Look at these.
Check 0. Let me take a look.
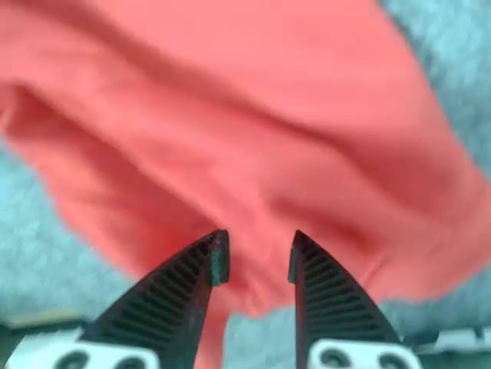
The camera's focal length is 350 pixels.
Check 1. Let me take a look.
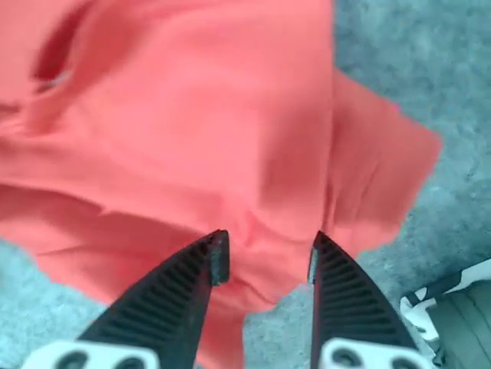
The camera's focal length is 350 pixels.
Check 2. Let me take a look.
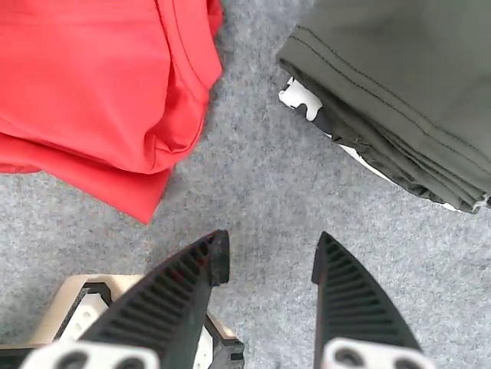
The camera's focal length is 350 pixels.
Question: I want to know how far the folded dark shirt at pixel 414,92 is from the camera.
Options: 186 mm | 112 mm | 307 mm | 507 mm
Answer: 186 mm

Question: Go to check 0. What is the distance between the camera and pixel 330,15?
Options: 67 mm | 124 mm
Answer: 124 mm

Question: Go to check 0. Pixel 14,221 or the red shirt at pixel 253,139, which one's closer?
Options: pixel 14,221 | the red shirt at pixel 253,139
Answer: the red shirt at pixel 253,139

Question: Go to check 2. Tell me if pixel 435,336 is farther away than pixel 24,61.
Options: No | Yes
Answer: Yes

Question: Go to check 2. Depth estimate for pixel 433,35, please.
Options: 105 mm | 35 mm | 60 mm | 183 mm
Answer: 183 mm

